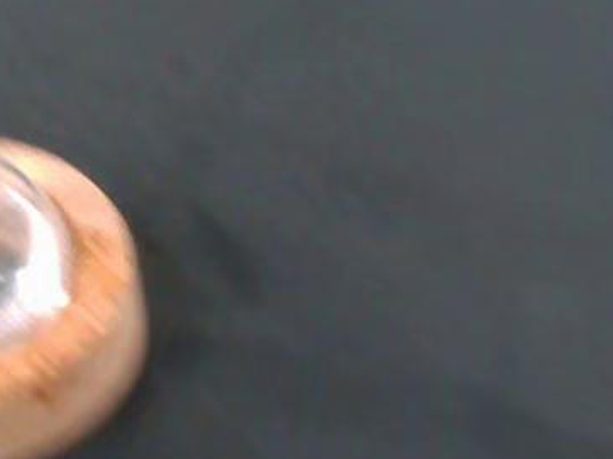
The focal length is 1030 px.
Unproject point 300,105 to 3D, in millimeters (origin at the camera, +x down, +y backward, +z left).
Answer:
(-42, -354, 2)

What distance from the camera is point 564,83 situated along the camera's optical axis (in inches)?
14.55

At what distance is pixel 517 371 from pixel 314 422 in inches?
2.38

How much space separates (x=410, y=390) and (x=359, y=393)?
1.4 cm

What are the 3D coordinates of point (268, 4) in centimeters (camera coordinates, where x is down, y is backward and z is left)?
(-8.3, -38.7, 1.4)

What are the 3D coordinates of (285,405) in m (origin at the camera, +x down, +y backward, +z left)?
(0.048, -0.283, 0.006)

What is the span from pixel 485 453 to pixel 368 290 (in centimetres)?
6.0

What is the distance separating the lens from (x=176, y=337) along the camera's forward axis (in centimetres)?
29.5

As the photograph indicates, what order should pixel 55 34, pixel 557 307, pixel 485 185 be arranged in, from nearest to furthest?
pixel 557 307
pixel 485 185
pixel 55 34

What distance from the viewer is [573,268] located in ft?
1.038

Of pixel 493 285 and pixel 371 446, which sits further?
pixel 493 285

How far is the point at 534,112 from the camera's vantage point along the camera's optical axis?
35.9cm

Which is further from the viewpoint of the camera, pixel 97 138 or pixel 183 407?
pixel 97 138

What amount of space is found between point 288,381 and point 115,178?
0.295 feet

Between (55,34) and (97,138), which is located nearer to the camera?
(97,138)

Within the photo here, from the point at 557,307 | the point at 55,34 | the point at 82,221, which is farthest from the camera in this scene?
the point at 55,34

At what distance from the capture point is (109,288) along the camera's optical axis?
0.264 metres

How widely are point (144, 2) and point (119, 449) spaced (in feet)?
0.581

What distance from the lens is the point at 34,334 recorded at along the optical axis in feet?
0.831

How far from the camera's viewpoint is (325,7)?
15.25 inches

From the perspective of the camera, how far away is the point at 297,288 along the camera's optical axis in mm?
307

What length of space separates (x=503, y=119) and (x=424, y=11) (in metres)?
0.061

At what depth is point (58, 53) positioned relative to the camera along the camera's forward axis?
363 millimetres
